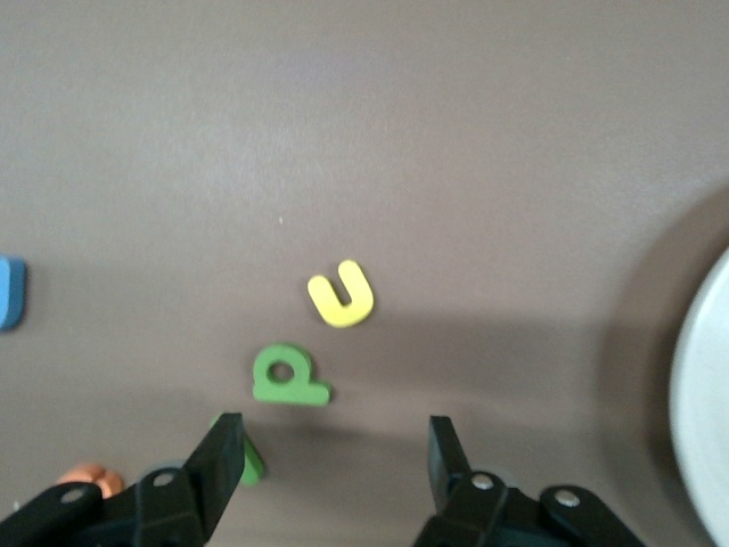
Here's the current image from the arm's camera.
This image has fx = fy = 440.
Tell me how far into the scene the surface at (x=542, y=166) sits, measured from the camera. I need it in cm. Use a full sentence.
The camera sees the surface at (x=542, y=166) at a depth of 18.8 centimetres.
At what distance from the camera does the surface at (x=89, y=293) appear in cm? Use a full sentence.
The depth of the surface at (x=89, y=293) is 19.2 centimetres.
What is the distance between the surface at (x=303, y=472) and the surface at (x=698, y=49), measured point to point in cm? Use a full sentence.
The direct distance between the surface at (x=303, y=472) and the surface at (x=698, y=49) works out to 24.9 centimetres.
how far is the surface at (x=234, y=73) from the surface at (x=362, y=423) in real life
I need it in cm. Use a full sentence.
The estimated distance from the surface at (x=234, y=73) to the surface at (x=362, y=423) is 16.1 centimetres.
